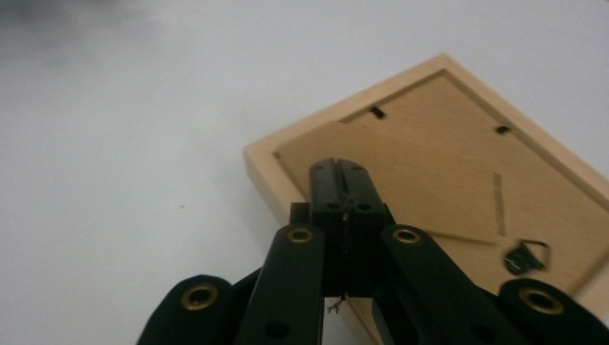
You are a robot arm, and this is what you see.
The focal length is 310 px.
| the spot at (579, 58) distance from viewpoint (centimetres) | 22 |
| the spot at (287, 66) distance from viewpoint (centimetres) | 20 |
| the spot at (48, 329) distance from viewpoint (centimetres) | 11 |
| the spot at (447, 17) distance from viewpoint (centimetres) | 23 |
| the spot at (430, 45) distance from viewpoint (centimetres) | 22 |
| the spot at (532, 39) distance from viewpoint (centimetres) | 23 |
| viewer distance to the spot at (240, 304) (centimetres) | 6 |
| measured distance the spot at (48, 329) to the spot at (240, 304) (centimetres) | 10 |
